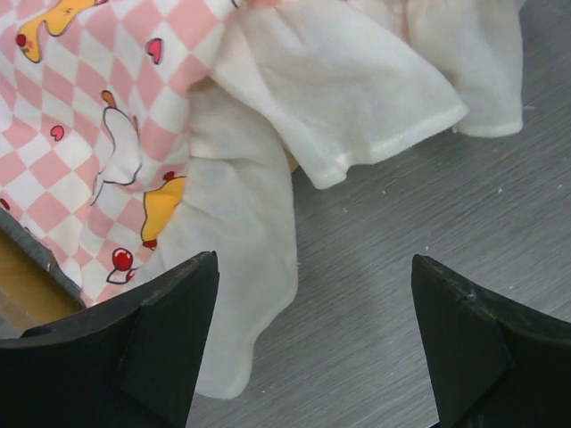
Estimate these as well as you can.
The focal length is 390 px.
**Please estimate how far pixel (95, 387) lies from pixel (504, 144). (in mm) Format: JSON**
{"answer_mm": 328}

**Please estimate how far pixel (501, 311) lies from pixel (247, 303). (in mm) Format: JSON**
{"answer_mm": 123}

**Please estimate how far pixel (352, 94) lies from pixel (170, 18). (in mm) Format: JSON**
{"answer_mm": 77}

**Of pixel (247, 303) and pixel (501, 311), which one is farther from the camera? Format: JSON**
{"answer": "pixel (247, 303)"}

